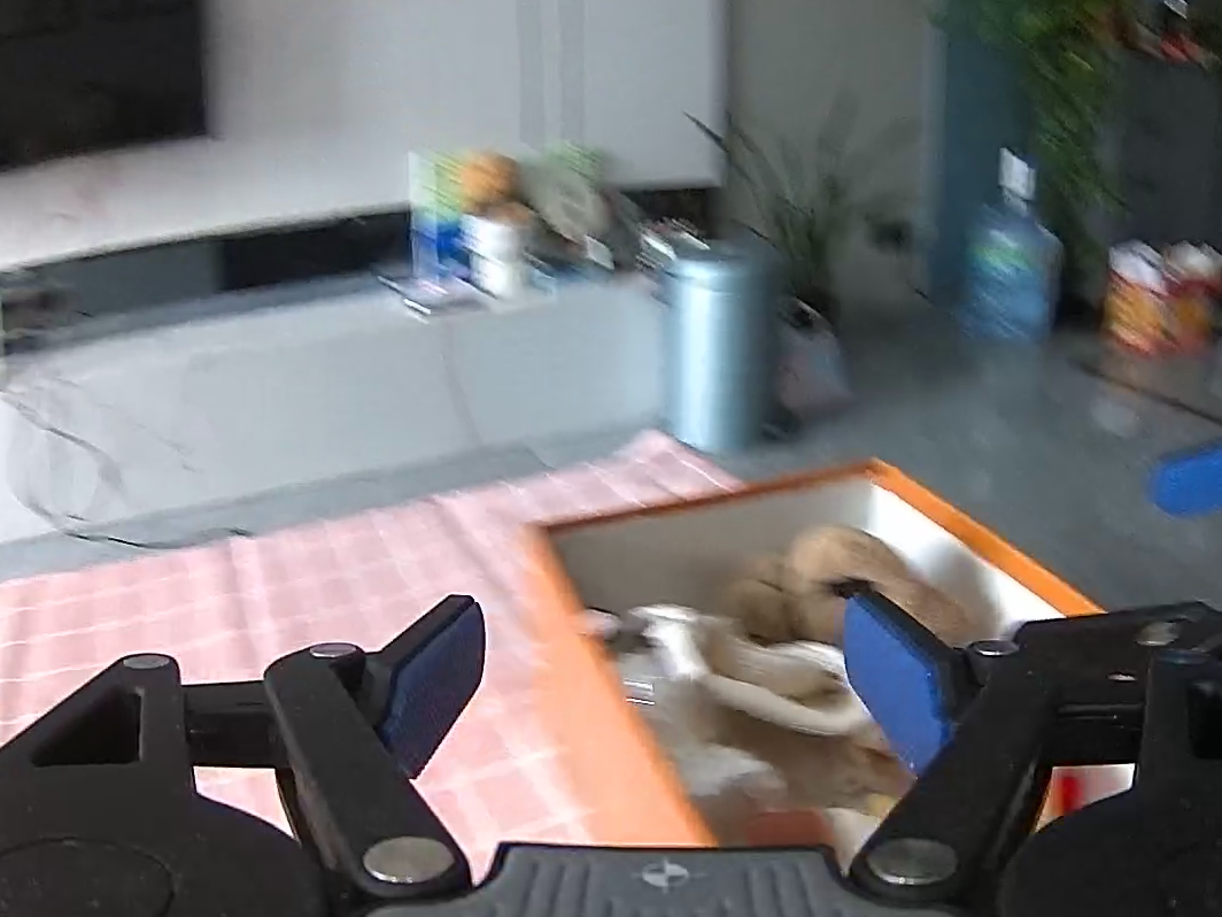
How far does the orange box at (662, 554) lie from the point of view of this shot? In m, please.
approximately 0.455 meters

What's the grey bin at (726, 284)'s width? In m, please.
approximately 0.223 meters

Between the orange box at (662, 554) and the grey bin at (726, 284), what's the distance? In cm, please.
approximately 125.9 centimeters

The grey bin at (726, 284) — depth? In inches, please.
approximately 65.6 inches

